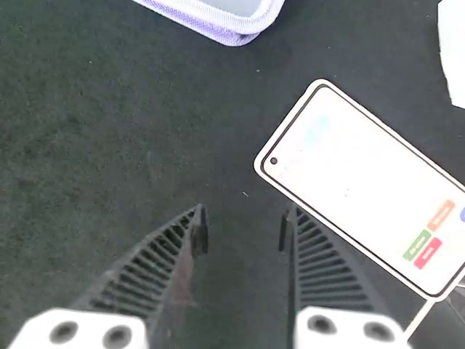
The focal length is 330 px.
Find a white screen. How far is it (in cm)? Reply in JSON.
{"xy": [362, 189], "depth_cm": 22.9}
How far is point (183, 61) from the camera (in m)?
0.23
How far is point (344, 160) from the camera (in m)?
0.23
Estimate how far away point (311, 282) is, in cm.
9.4
